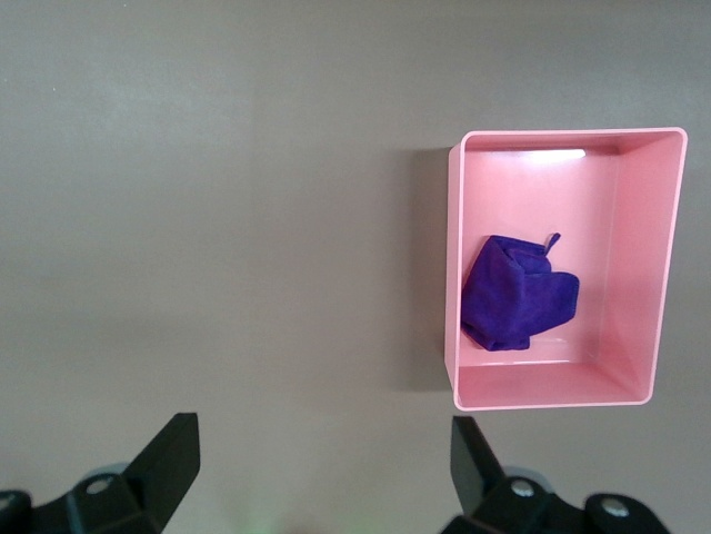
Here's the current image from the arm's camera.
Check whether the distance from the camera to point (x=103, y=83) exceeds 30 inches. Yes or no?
No

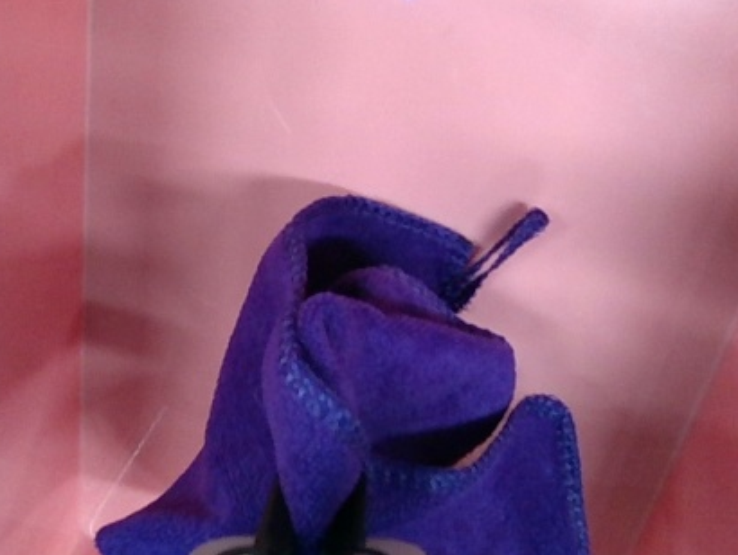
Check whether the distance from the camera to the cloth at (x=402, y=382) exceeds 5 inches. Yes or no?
Yes

